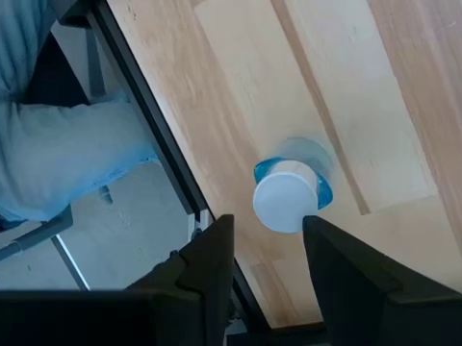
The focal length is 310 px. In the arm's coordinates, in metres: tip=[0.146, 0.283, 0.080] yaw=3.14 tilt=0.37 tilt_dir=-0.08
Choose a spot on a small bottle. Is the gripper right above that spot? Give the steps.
Small bottle: at (285, 195)
Spot straight below the gripper: (281, 209)
Error right in the picture ≈ 0.001 m
Error up in the picture ≈ 0.006 m
Picture right, in the arm's axes = (cos(yaw), sin(yaw)) = (cos(3.14), sin(3.14)) = (-1.000, 0.002)
Picture up, in the arm's axes = (-sin(yaw), cos(yaw)) = (-0.002, -1.000)
Move = error right · picture right + error up · picture up = 0.001 · (-1.000, 0.002) + 0.006 · (-0.002, -1.000) = (-0.001, -0.006) m
Goal = tip + move = (0.146, 0.283) + (-0.001, -0.006) = (0.145, 0.277) m
Length of the move = √((-0.001)² + (-0.006)²) = 0.006 m
Lined up (within 0.02 m)? 0.006 < 0.02, so yes
